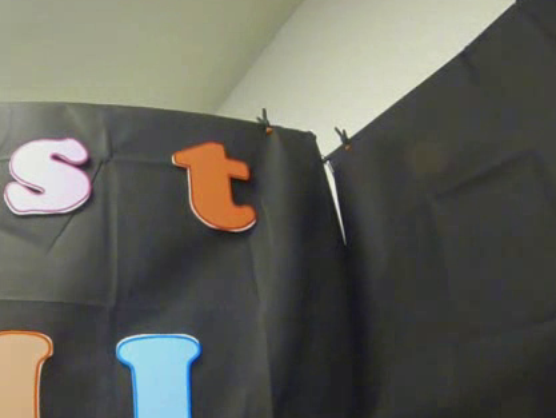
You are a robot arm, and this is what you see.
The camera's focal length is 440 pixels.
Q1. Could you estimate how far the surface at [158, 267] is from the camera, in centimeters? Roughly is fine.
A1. Approx. 88 centimeters

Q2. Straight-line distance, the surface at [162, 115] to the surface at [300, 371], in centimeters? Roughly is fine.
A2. Approx. 83 centimeters

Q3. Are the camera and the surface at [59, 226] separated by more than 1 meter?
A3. No

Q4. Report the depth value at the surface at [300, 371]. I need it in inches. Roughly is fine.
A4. Approx. 35 inches

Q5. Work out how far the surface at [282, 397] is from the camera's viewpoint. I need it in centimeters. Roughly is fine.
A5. Approx. 84 centimeters

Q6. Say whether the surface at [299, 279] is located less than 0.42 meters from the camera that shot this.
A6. No

